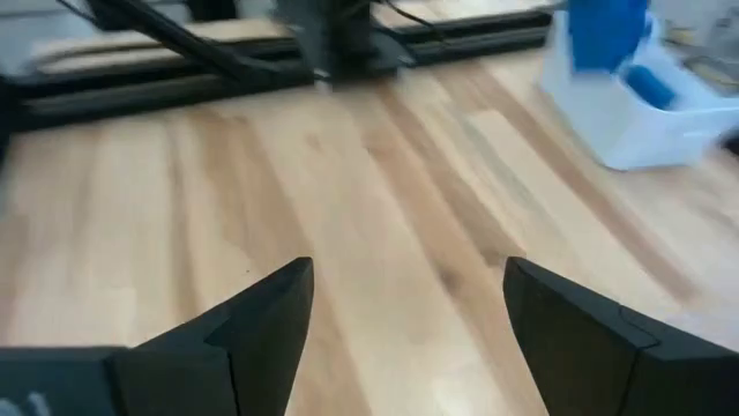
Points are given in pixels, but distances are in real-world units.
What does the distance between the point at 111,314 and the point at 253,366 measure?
0.264 m

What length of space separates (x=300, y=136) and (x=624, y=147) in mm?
331

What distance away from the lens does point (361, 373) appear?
254mm

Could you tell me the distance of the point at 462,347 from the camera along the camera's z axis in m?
0.270

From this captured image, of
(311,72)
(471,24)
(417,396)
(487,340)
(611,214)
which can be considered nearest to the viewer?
(417,396)

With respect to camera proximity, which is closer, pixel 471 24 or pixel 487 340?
pixel 487 340

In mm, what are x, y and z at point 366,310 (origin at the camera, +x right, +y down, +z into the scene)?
(-6, 75, 282)

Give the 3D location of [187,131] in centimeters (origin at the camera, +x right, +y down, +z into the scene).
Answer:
(-19.4, -8.2, 38.7)

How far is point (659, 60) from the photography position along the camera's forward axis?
452mm

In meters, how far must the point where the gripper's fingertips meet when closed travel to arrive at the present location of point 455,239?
0.227

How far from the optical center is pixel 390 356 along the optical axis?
262 millimetres

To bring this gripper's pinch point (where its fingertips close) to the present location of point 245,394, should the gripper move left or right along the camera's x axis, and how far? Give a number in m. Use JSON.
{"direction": "left", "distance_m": 0.033}

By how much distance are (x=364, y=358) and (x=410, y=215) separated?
13.3 cm

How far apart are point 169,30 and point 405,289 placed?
1.072 feet

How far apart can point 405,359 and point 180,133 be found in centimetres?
31.3

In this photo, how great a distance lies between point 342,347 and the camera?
264 millimetres

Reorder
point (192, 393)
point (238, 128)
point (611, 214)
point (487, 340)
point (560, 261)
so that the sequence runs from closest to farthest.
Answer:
point (192, 393), point (487, 340), point (560, 261), point (611, 214), point (238, 128)

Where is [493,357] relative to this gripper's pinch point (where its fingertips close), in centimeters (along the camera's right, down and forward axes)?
(7.5, 8.7, 15.8)

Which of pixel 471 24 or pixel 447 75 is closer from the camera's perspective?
pixel 447 75

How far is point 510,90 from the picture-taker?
478mm

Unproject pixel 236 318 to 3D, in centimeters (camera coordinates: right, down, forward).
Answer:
(-2.5, 2.0, 6.8)

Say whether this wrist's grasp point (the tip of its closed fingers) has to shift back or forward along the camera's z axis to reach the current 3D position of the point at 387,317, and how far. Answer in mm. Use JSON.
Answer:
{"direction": "forward", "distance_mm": 171}

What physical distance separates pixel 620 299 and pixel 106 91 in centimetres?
53.0

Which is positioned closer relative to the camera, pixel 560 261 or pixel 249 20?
pixel 560 261

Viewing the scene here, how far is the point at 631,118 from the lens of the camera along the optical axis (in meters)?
0.354

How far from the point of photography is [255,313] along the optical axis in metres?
0.069

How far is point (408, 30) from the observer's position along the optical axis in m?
0.519
